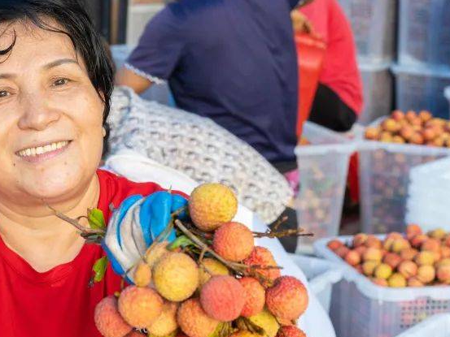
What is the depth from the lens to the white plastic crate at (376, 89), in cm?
423.4
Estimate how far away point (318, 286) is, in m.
2.449
